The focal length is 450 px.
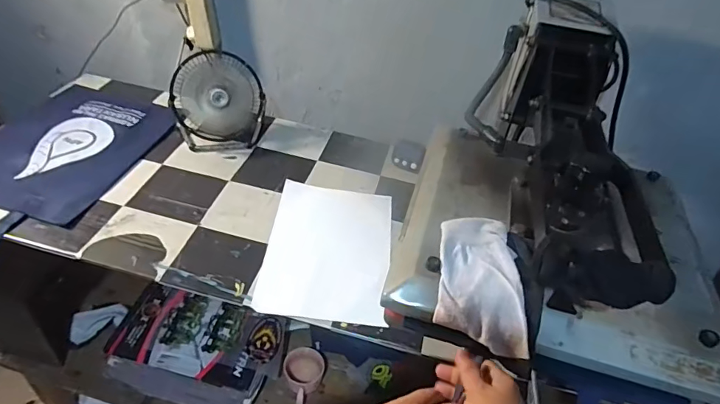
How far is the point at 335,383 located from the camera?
1103mm

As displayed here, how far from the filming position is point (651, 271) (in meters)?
0.41

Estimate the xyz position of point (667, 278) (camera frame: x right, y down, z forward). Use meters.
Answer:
(0.282, 0.070, 0.417)

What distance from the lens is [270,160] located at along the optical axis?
96.2 centimetres

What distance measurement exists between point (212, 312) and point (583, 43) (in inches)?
37.78

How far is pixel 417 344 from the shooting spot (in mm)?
673

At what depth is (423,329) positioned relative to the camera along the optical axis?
0.51m

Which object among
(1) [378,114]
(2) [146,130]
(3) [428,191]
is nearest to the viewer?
(3) [428,191]

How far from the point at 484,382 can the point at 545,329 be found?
0.10 meters

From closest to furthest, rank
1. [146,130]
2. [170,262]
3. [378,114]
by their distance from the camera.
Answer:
[170,262]
[146,130]
[378,114]

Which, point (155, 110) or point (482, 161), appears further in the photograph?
point (155, 110)

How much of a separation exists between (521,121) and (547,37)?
0.459 ft

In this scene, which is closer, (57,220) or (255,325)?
(57,220)

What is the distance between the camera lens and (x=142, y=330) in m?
1.04

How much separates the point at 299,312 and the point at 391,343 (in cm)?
14.8

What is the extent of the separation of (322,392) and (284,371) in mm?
109

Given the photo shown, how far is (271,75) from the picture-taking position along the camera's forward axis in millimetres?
1129

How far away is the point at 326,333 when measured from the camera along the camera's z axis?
1.13 meters

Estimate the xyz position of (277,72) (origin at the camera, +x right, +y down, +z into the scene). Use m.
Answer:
(-0.205, -0.320, 1.125)

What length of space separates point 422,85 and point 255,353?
710 millimetres

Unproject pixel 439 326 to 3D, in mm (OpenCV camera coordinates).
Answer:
(86, 136, 493)

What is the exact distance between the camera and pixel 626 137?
100.5cm

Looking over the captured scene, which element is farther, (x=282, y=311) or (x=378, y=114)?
(x=378, y=114)
